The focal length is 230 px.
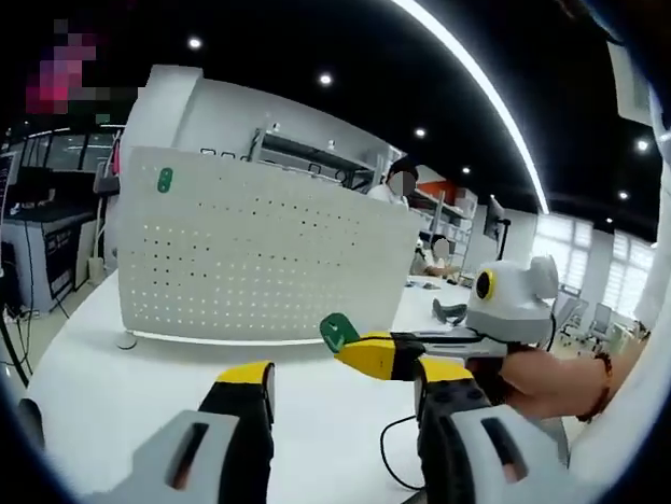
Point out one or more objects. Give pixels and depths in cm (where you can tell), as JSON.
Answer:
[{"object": "black cable", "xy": [381, 443]}, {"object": "tag", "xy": [164, 182], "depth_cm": 30.1}, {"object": "plate", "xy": [259, 262], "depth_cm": 42.5}, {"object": "table", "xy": [119, 380]}]

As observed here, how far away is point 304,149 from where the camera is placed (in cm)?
244.1

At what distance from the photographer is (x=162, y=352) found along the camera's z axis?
0.31 m

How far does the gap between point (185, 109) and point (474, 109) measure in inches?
146.22

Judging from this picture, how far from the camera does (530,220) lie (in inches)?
163.66

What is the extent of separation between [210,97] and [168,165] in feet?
9.20

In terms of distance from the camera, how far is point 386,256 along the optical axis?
583mm

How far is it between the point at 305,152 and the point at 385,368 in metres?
2.75

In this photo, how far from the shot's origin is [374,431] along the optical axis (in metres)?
0.28

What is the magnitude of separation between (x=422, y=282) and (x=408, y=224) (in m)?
1.19

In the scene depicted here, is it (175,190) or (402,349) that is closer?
(402,349)

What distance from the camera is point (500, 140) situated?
2644mm

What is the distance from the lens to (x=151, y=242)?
1.021ft

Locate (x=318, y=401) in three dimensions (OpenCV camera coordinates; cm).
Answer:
(-3.1, 25.8, 33.3)

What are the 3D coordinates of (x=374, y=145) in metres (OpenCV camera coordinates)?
(0.633, -1.755, 3.437)

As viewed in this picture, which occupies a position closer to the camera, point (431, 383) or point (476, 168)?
point (431, 383)

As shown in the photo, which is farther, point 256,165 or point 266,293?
point 266,293

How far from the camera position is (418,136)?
3.48 meters
